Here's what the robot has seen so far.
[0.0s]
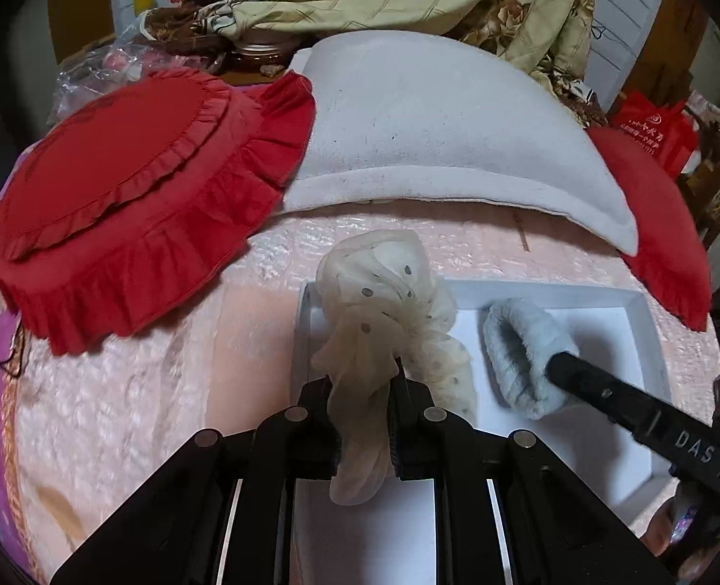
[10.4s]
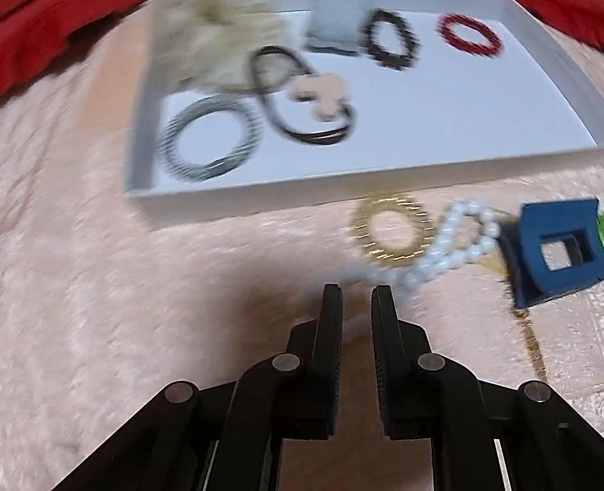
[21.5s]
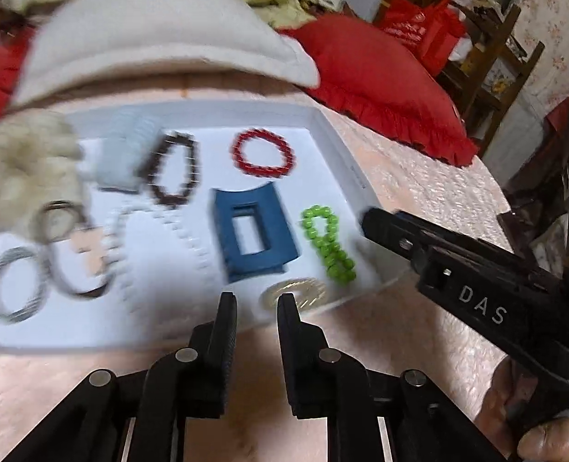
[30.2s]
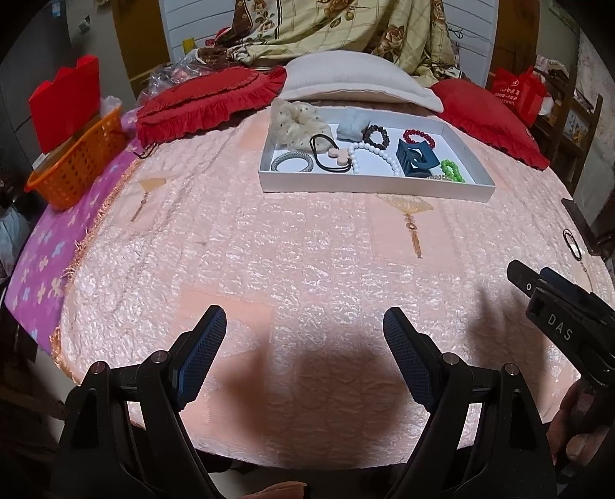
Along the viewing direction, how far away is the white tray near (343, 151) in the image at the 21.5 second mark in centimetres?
It's roughly 27.7 cm from the lens.
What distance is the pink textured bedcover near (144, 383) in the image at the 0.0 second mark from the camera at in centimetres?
14.5 cm.
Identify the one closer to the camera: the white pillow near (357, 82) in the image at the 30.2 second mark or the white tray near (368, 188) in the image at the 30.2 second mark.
The white tray, it seems.
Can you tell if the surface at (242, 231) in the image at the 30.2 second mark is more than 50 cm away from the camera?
No.
